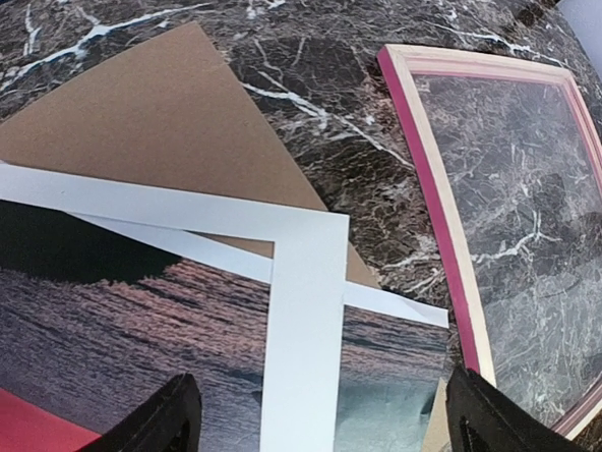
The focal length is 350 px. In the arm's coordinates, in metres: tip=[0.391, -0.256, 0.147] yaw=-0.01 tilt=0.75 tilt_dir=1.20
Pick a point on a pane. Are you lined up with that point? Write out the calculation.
Pane: pixel (506, 135)
Where the gripper would land if lowered straight down: (261, 346)
Error right in the picture ~ 0.248 m
Error up in the picture ~ 0.188 m
Picture right, in the arm's axes = (cos(yaw), sin(yaw)) = (cos(-0.01), sin(-0.01)) = (1.000, -0.010)
Picture up, in the arm's axes = (-sin(yaw), cos(yaw)) = (0.010, 1.000)
Move = error right * picture right + error up * picture up = 0.248 * (1.000, -0.010) + 0.188 * (0.010, 1.000) = (0.250, 0.186) m
Target = tip + move = (0.391, -0.256) + (0.250, 0.186) = (0.641, -0.070) m
Distance to move = sqrt(0.250**2 + 0.186**2) = 0.312 m
Lined up (within 0.02 m)? 0.312 >= 0.02, so no
